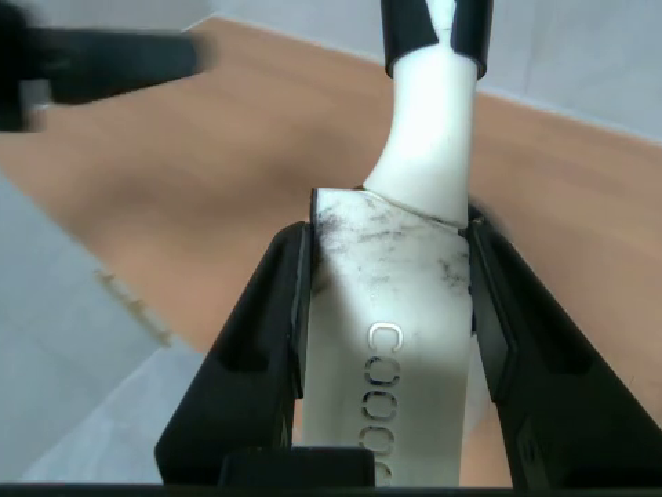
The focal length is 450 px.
Question: What's the distance to point [193, 276] from the camera position? Tell me briefly.
Answer: About 23.4 inches from the camera.

Question: What's the distance to point [191, 334] from the camera position? Tell me briefly.
Answer: About 21.0 inches from the camera.

Question: What's the distance to point [425, 171] from the camera position? Tell me briefly.
Answer: About 4.6 inches from the camera.

Question: What's the distance to point [112, 369] from the camera position? Tell me briefly.
Answer: About 51.5 inches from the camera.

Question: What's the distance to point [287, 253] from the camera position? Tell me briefly.
Answer: About 4.3 inches from the camera.

